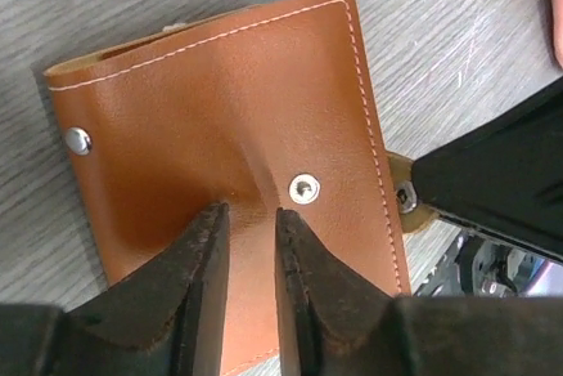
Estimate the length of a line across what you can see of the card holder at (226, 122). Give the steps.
Actual span ~ 8.2 cm
Opposite edges: (95, 236), (383, 147)
Span in the image = sqrt((383 - 95)**2 + (236 - 147)**2) = 301 px
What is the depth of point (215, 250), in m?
0.114
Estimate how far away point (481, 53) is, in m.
0.295
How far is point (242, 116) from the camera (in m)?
0.138
